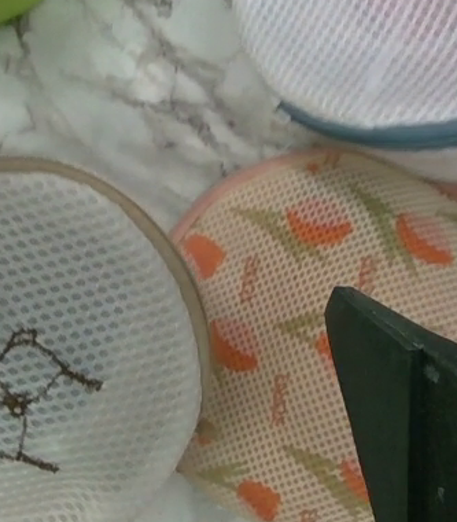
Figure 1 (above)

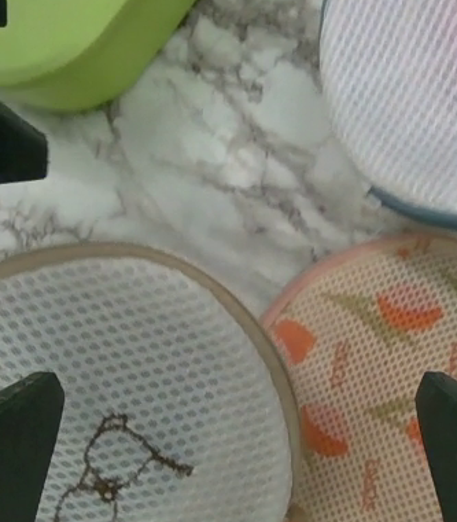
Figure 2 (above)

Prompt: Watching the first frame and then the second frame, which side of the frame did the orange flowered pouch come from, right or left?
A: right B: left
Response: B

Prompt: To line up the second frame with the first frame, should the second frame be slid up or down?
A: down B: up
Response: B

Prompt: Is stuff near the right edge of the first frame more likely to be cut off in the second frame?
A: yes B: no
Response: A

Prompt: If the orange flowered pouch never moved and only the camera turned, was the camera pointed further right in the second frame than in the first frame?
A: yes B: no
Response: B

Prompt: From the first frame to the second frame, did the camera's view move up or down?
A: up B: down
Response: A

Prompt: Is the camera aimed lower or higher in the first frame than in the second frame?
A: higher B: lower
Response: B

